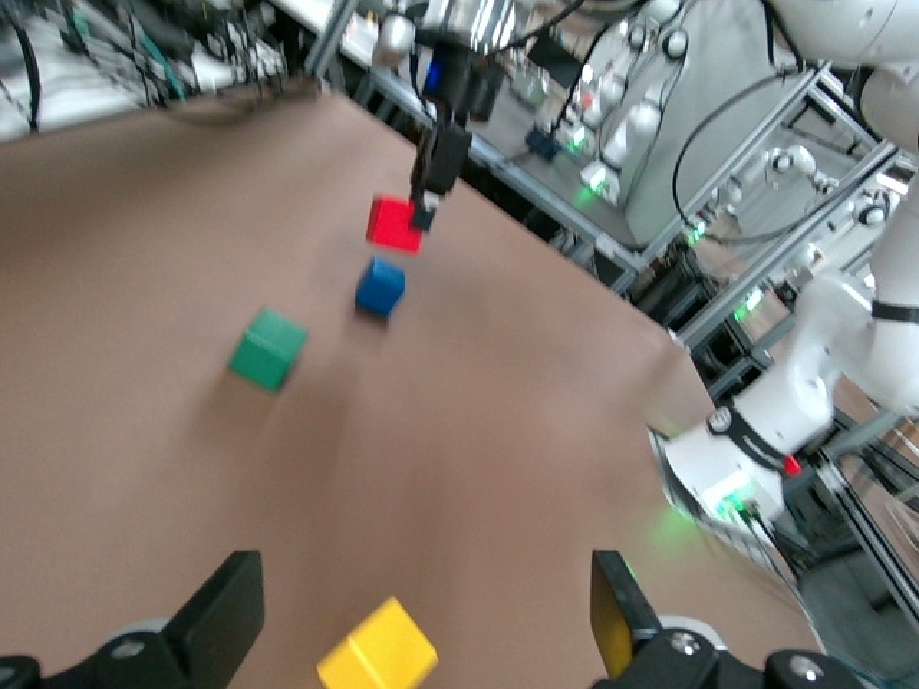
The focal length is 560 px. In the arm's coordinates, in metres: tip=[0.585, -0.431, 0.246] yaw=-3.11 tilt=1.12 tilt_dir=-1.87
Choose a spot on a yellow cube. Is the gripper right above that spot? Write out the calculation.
Yellow cube: at (388, 653)
Spot straight below the gripper: below the image
Offset right in the image ≈ 0.098 m
Offset up in the image ≈ 0.084 m
Image right, in the arm's axes = (cos(yaw), sin(yaw)) = (cos(-3.11), sin(-3.11)) = (-1.000, -0.032)
Image up, in the arm's axes = (-sin(yaw), cos(yaw)) = (0.032, -1.000)
Move = offset right * image right + offset up * image up = 0.098 * (-1.000, -0.032) + 0.084 * (0.032, -1.000) = (-0.095, -0.087) m
Goal = tip + move = (0.585, -0.431) + (-0.095, -0.087) = (0.490, -0.518) m
Length of the move = sqrt((-0.095)^2 + (-0.087)^2) = 0.129 m
Lined up (within 0.02 m)? 0.129 >= 0.02, so no
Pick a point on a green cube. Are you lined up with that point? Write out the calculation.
Green cube: at (273, 340)
Spot straight below the gripper: below the image
Offset right in the image ≈ -0.054 m
Offset up in the image ≈ 0.330 m
Image right, in the arm's axes = (cos(yaw), sin(yaw)) = (cos(-3.11), sin(-3.11)) = (-1.000, -0.032)
Image up, in the arm's axes = (-sin(yaw), cos(yaw)) = (0.032, -1.000)
Move = offset right * image right + offset up * image up = -0.054 * (-1.000, -0.032) + 0.330 * (0.032, -1.000) = (0.065, -0.328) m
Goal = tip + move = (0.585, -0.431) + (0.065, -0.328) = (0.650, -0.759) m
Length of the move = sqrt(0.065^2 + (-0.328)^2) = 0.334 m
Lined up (within 0.02 m)? 0.334 >= 0.02, so no
